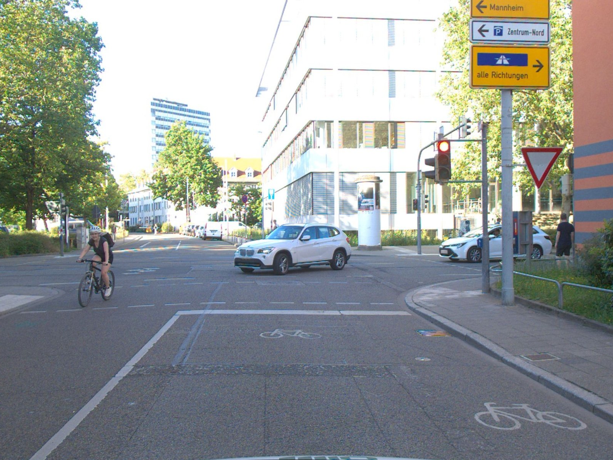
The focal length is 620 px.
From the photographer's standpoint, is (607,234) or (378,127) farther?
(378,127)

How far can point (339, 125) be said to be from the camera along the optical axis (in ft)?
156

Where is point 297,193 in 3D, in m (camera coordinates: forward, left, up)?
(56.00, 0.87, 3.13)

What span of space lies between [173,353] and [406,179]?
50847 millimetres

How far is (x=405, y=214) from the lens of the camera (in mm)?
48074

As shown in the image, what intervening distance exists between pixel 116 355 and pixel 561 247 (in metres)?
15.2

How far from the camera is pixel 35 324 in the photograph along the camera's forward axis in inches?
418

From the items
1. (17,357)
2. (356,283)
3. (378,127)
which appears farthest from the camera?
(378,127)

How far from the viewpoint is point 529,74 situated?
11.2 meters

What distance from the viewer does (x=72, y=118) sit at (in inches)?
1354

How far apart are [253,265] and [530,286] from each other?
9.43m

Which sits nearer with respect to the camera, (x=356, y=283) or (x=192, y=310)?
(x=192, y=310)

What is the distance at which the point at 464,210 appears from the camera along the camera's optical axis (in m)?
49.1

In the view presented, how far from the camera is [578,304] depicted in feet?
32.4

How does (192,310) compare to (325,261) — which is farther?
(325,261)

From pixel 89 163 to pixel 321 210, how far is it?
1732 cm

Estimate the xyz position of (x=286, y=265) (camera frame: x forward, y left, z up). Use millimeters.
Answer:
(19244, 641, -1062)

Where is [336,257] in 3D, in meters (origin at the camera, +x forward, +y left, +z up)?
(20.92, -1.01, -0.89)

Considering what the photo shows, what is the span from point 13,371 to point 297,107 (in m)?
49.5

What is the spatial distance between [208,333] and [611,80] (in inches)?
492

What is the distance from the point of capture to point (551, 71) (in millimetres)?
11285

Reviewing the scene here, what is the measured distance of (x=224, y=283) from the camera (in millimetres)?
16135

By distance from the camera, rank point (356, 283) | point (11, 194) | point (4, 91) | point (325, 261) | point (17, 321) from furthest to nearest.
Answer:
point (11, 194) > point (4, 91) > point (325, 261) > point (356, 283) > point (17, 321)
